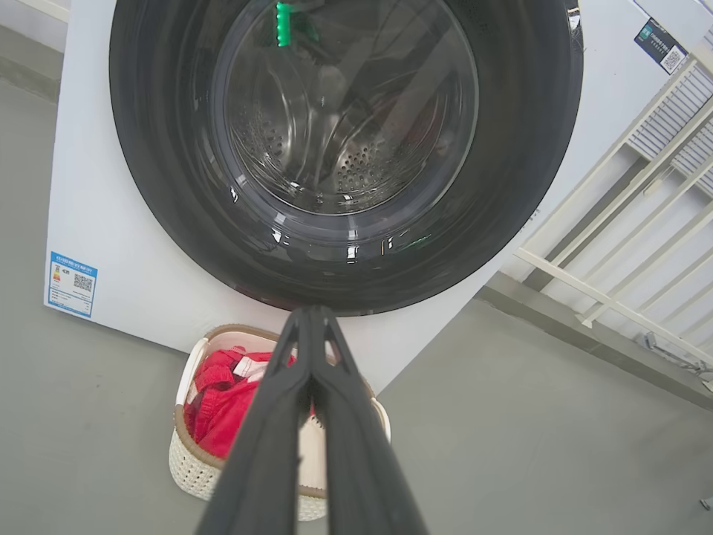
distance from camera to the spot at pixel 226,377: 483 millimeters
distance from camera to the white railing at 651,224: 1534 millimeters
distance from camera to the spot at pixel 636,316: 1779 millimeters
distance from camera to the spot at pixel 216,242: 465 millimeters
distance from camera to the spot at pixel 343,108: 443 millimeters
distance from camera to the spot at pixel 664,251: 1566 millimeters
